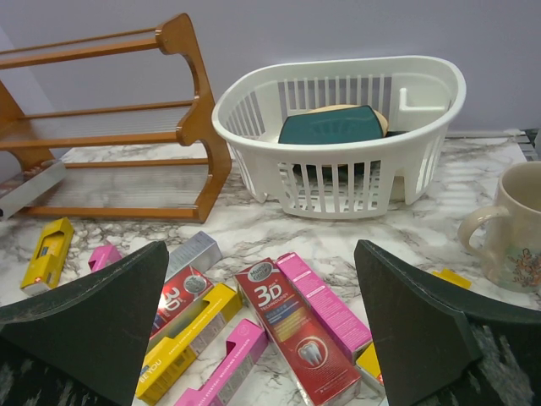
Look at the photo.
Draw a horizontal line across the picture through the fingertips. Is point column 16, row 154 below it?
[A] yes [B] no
B
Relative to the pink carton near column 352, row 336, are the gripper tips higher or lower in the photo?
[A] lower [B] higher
B
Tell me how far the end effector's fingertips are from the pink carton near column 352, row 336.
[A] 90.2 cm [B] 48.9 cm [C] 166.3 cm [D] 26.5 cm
D
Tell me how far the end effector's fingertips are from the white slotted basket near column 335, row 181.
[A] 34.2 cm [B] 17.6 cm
A
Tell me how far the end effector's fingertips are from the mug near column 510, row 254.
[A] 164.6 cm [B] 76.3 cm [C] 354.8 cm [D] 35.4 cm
D
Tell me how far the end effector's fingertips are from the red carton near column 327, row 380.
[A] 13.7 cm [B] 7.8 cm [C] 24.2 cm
C
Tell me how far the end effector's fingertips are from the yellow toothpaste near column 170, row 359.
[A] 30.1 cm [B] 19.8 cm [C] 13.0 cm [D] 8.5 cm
A
